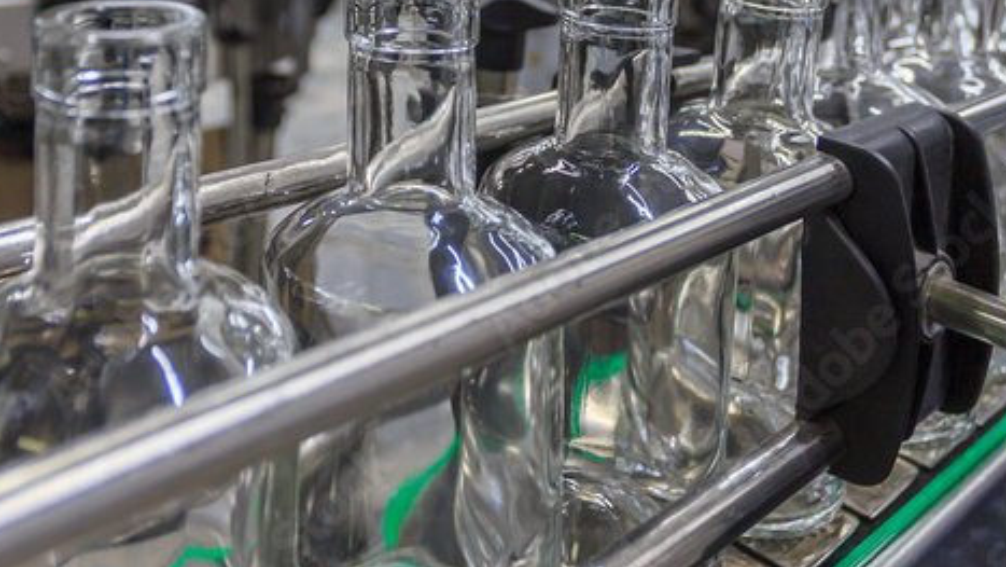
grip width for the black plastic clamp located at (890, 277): 0.050 m.
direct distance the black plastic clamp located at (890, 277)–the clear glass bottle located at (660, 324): 0.062 m.
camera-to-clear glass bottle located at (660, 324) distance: 0.394 m.
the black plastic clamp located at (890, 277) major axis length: 0.100 m.
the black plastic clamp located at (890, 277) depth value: 0.370 m.
